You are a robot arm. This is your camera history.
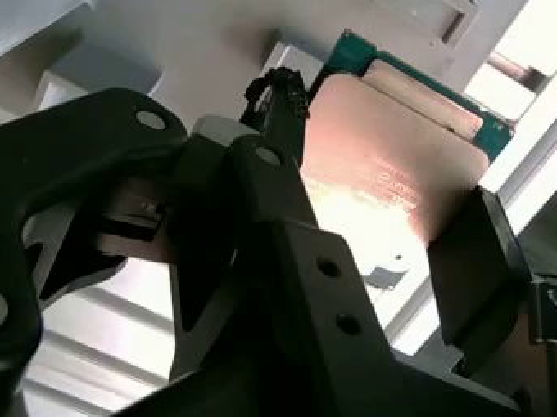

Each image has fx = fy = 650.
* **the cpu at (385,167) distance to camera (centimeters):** 15
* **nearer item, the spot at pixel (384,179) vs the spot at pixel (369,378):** spot at pixel (369,378)
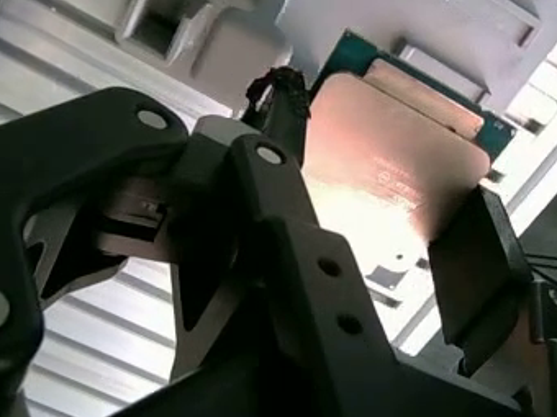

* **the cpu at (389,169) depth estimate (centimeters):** 15
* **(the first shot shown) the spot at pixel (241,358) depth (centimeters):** 8
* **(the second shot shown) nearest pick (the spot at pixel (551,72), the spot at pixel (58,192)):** spot at pixel (58,192)
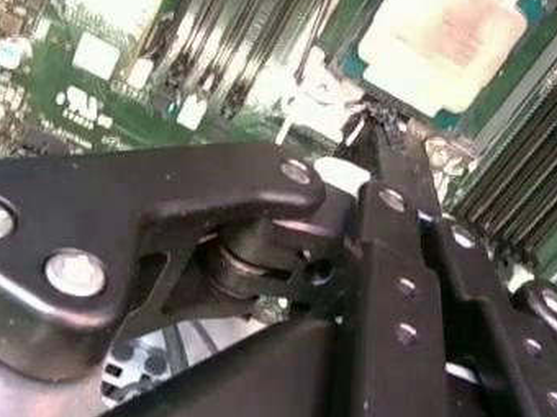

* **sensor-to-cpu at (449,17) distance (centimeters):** 20
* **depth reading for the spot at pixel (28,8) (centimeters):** 22
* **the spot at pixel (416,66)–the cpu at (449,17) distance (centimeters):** 2
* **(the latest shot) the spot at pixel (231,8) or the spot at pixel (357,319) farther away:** spot at pixel (231,8)
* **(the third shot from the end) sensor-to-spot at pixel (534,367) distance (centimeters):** 10
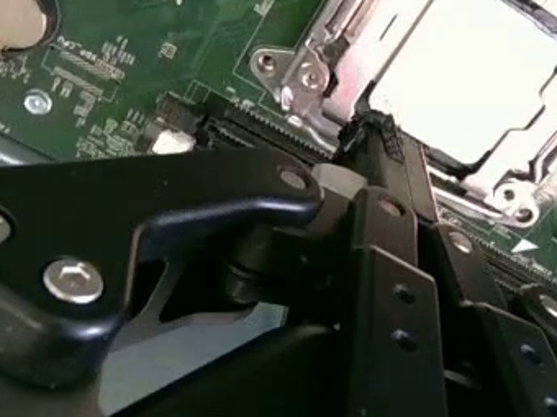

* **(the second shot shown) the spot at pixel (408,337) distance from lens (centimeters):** 47
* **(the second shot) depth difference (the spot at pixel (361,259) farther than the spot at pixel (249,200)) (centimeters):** 6
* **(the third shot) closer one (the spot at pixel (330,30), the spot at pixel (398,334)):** spot at pixel (398,334)
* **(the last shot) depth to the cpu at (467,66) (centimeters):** 17
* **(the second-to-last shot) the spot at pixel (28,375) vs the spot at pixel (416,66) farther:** spot at pixel (416,66)
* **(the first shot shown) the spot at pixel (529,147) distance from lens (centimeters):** 27
